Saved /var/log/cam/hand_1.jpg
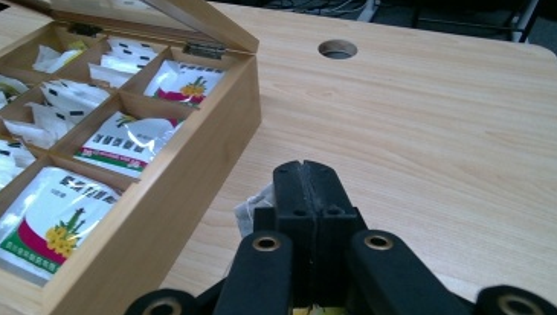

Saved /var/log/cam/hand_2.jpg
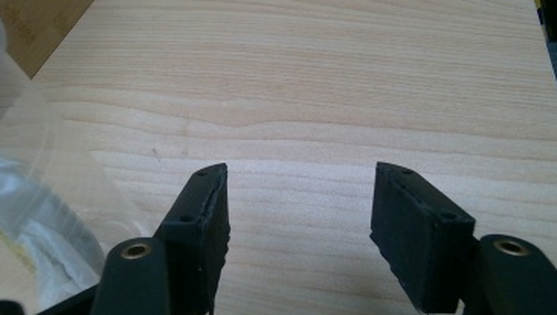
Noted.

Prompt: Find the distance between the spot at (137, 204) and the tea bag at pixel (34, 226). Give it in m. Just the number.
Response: 0.052

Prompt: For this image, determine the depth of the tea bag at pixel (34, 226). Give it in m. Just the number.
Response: 0.095

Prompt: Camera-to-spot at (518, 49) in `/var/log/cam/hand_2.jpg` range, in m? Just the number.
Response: 0.171

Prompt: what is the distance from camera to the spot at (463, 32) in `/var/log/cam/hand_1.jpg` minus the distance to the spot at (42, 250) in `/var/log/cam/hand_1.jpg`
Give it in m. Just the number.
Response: 1.614

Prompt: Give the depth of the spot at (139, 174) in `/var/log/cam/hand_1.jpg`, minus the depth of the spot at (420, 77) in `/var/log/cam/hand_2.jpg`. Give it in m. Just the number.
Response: 0.038

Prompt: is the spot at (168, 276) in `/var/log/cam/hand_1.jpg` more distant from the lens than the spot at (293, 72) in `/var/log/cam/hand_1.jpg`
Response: no

